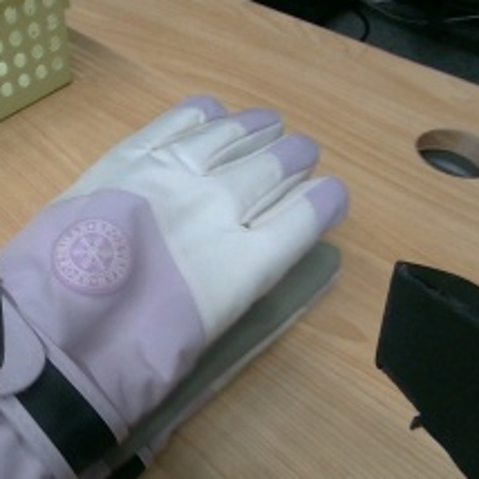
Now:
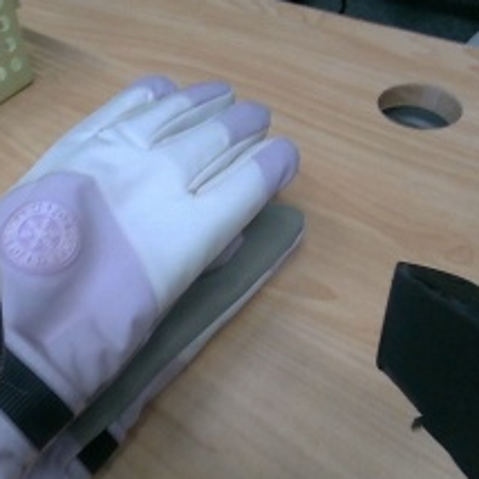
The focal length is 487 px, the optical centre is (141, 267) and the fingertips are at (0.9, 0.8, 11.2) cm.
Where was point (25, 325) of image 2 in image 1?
[73, 346]
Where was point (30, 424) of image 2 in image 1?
[72, 448]
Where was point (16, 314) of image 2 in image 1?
[65, 334]
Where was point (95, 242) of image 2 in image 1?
[144, 267]
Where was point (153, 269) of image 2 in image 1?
[203, 302]
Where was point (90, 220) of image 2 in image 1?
[141, 243]
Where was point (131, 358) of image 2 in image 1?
[174, 389]
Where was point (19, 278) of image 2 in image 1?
[70, 297]
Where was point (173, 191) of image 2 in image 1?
[226, 222]
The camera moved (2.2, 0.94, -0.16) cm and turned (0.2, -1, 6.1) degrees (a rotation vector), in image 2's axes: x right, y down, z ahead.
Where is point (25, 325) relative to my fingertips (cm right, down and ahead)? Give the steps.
Match in image 1: (73, 346)
Lens distortion: small
Without the rotation = (73, 346) rotated by (-0.2, 1, -6.1) degrees = (90, 354)
Parallax in x = 90 - 25 = 65 px
Pixels from centre = 90 - 141 = -51 px
Depth = (focal length * move right - pixels from centre * move ahead) / parallax = (487 * 2.2 - (-51) * (-0.16)) / 65 = (1071.4 - 8.16) / 65 = 1063.24 / 65 = 16.4 cm
Right of the camera = (x - centre x) * depth / focal length = (25 - 141) * 16.4 / 487 = -3.9 cm
Down from the camera = (y - centre y) * depth / focal length = (325 - 267) * 16.4 / 487 = 2.0 cm
From the fingertips = (right, down, depth) - fingertips = (-3.9, 2.0, 16.4) - (0.9, 0.8, 11.2) = (-4.8, 1.2, 5.2) cm
Between the fingers? no
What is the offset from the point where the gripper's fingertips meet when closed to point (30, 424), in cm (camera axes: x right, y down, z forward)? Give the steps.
Match in image 1: (72, 448)
Lens distortion: small
Without the rotation = (72, 448) rotated by (-0.2, 1, -6.1) degrees = (100, 455)
Parallax in x = 100 - 30 = 70 px
Pixels from centre = 100 - 141 = -41 px
Depth = (focal length * move right - pixels from centre * move ahead) / parallax = (487 * 2.2 - (-41) * (-0.16)) / 70 = (1071.4 - 6.56) / 70 = 1064.84 / 70 = 15.2 cm
Right of the camera = (x - centre x) * depth / focal length = (30 - 141) * 15.2 / 487 = -3.5 cm
Down from the camera = (y - centre y) * depth / focal length = (424 - 267) * 15.2 / 487 = 4.9 cm
From the fingertips = (right, down, depth) - fingertips = (-3.5, 4.9, 15.2) - (0.9, 0.8, 11.2) = (-4.4, 4.1, 4.0) cm
Between the fingers? no
